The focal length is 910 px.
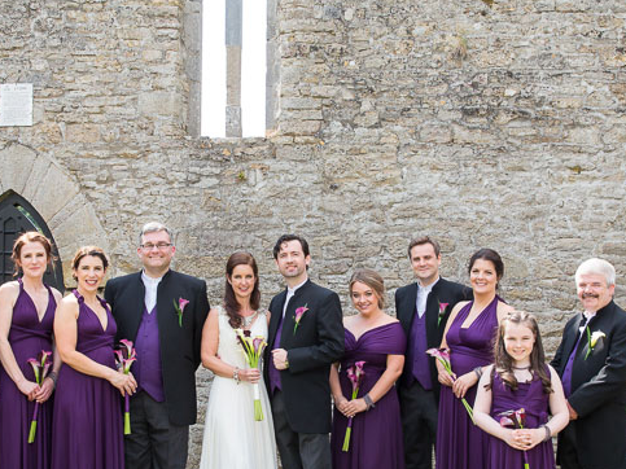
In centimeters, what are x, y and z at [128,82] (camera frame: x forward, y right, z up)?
(741, -151, 125)

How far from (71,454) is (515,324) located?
2326 millimetres

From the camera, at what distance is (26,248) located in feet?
15.5

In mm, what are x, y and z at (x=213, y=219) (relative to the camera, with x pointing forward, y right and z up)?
(7375, -816, 120)

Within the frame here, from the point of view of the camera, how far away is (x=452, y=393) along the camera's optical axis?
4.85 m

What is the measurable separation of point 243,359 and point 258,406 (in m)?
0.28

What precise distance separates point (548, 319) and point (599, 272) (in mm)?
2917

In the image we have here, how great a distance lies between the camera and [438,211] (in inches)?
289

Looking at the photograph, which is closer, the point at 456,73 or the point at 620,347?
the point at 620,347

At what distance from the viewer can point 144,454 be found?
16.6 ft

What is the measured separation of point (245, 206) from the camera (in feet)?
24.2

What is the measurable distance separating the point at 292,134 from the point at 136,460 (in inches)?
129

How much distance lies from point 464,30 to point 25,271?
4317 mm

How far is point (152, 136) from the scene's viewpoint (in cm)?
738

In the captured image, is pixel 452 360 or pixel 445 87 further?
pixel 445 87

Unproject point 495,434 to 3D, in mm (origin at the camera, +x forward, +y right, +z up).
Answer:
(4269, 858, -943)

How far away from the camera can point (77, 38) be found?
7437 mm

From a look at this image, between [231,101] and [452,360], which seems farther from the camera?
[231,101]

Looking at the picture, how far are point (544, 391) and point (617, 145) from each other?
3.65 m

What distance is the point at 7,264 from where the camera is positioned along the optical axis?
7343mm

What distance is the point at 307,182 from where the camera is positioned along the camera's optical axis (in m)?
7.38
